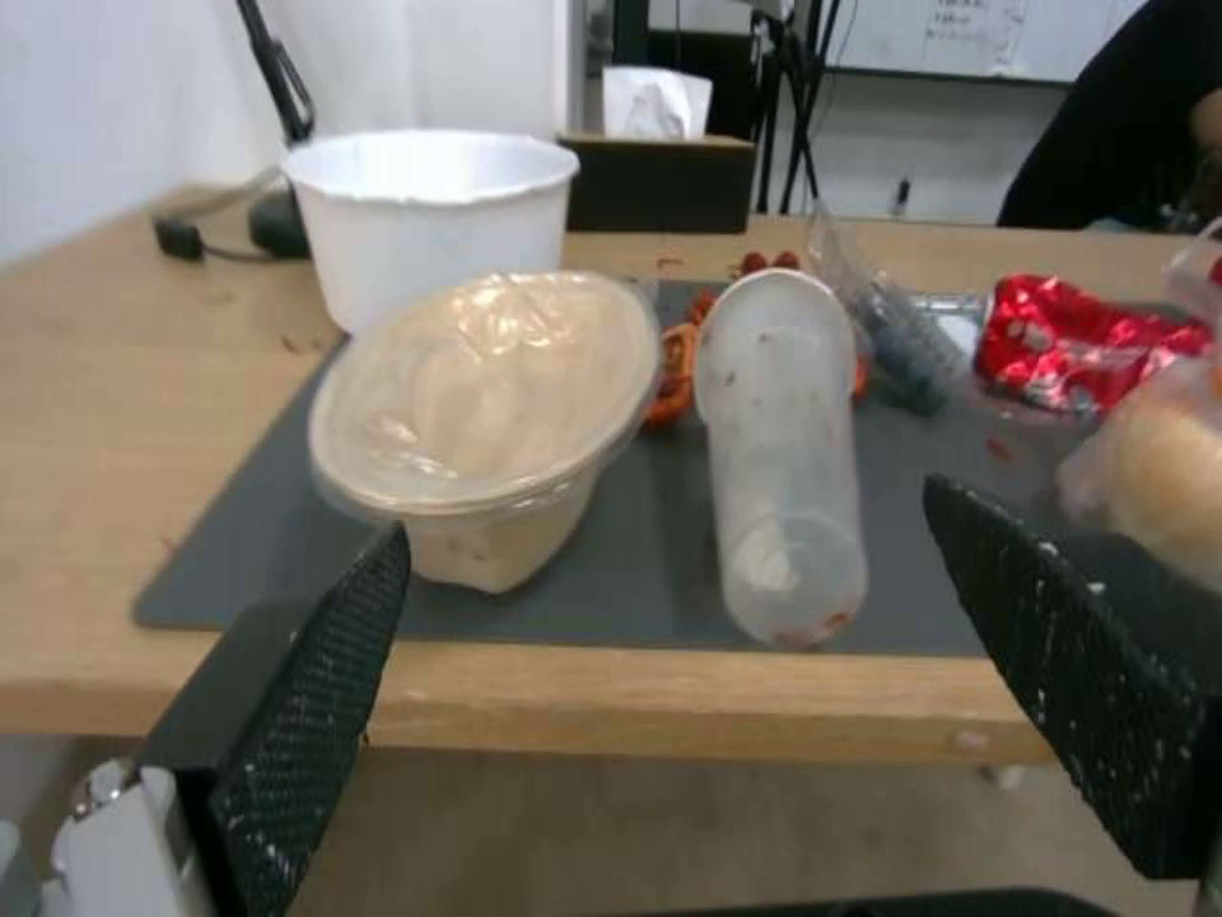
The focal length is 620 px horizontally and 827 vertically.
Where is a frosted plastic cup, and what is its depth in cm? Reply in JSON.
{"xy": [784, 460], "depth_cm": 25.2}
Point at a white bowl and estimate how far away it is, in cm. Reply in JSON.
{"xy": [425, 212], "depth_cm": 39.6}
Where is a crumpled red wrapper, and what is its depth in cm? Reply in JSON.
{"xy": [1083, 338], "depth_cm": 43.0}
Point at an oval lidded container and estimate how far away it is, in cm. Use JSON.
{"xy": [485, 406], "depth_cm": 32.3}
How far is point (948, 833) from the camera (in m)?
1.105
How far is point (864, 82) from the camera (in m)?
2.549
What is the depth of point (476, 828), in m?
1.091
